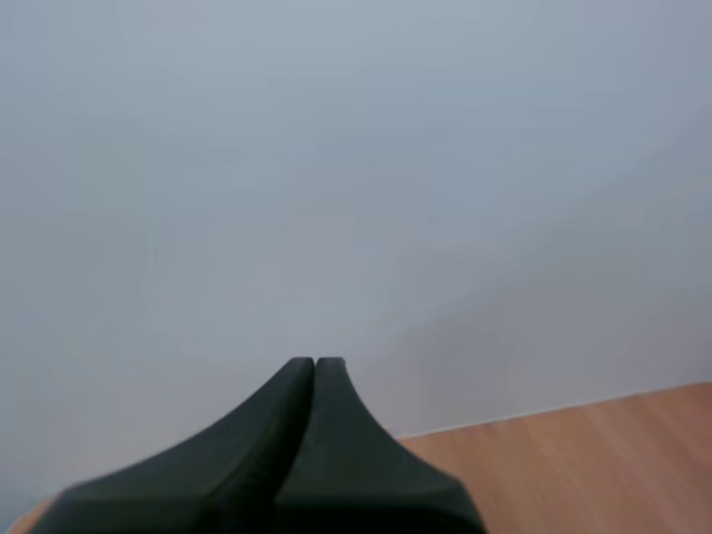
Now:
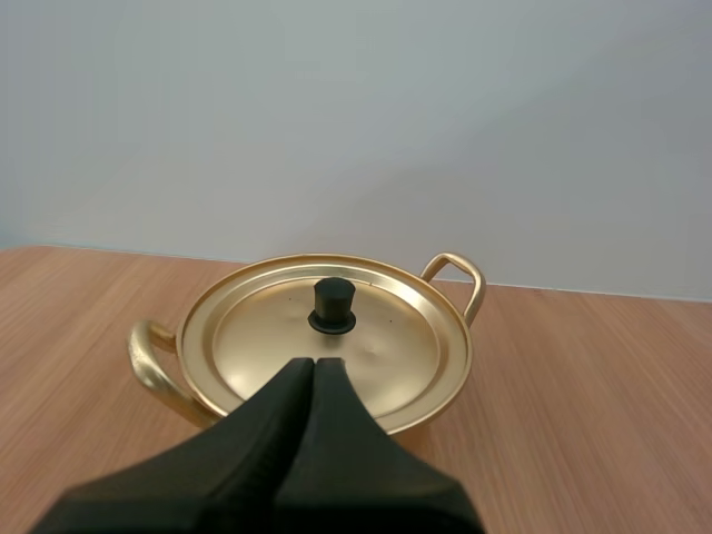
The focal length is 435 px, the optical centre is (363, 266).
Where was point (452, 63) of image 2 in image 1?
[379, 306]
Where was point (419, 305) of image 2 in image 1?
out of view
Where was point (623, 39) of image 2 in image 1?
[515, 259]
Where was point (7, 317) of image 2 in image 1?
out of view
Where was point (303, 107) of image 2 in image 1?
[262, 360]
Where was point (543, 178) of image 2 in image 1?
[475, 353]
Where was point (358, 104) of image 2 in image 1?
[309, 347]
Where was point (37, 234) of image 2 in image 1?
[52, 487]
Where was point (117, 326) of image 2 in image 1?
out of view
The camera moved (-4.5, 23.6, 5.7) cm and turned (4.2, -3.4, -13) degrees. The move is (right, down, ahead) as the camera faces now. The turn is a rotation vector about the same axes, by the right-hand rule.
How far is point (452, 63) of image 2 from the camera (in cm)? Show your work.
Match in image 1: (379, 306)
Lens distortion: small
Corrected for the turn = (379, 306) rotated by (-4.2, 3.4, 13) degrees = (392, 344)
Shift in y = 344 - 63 = 281 px
Pixels from centre = 344 - 266 = 78 px
Depth = (focal length · move down - pixels from centre · move ahead) / shift = (435 · 23.6 - 78 · 5.7) / 281 = (10266 - 444.6) / 281 = 9821.4 / 281 = 35.0 cm
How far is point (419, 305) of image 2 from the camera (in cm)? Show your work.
Match in image 1: out of view, so can't triangulate
Depth by eye ≈ 28.7 cm
